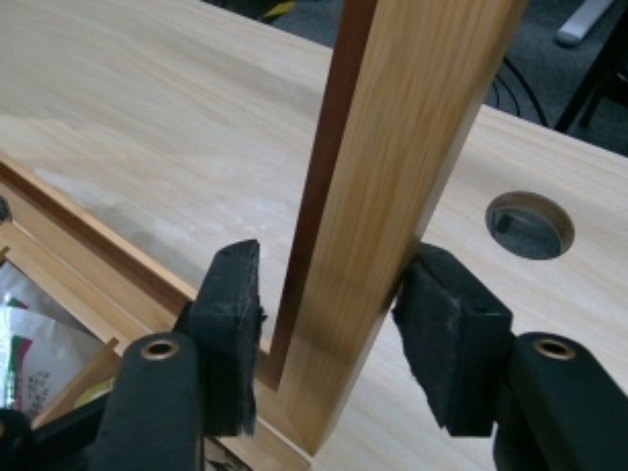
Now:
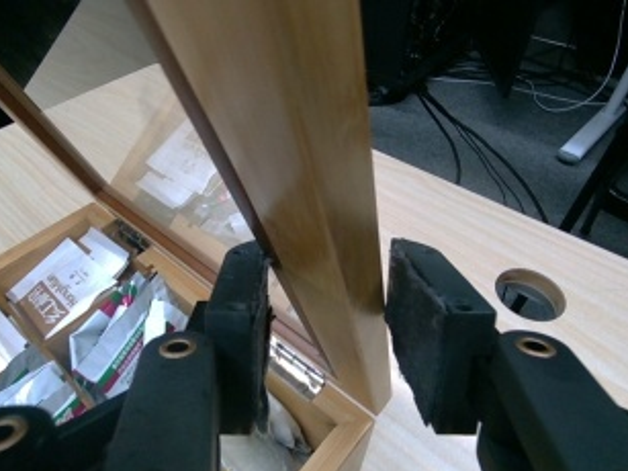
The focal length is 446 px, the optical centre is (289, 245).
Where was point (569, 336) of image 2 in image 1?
[580, 278]
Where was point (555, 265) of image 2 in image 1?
[560, 182]
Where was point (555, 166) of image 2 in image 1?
[553, 51]
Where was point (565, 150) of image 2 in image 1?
[565, 31]
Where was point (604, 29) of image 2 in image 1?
out of view
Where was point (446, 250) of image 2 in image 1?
hidden
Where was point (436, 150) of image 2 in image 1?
hidden
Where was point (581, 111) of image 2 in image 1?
out of view
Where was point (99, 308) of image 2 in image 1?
out of view
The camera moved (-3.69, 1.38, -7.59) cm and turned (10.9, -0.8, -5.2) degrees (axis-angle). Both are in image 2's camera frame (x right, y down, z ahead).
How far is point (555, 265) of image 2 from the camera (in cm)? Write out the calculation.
In image 1: (560, 182)
Lens distortion: small
With the camera's turn undone = (560, 182) rotated by (-10.9, 0.8, 5.2) degrees = (568, 292)
Parallax in y = 292 - 265 = 27 px
Pixels from centre = 292 - 245 = 47 px
Depth = (focal length * move down - pixels from centre * move ahead) / parallax = (446 * 1.38 - 47 * (-7.59)) / 27 = (615.48 - (-356.73)) / 27 = 972.21 / 27 = 36.0 cm
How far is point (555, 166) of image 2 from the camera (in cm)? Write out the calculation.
In image 1: (553, 51)
Lens distortion: small
With the camera's turn undone = (553, 51) rotated by (-10.9, 0.8, 5.2) degrees = (558, 167)
Parallax in x = 558 - 555 = 3 px, too small to triangulate
Estimated depth: about 146.4 cm
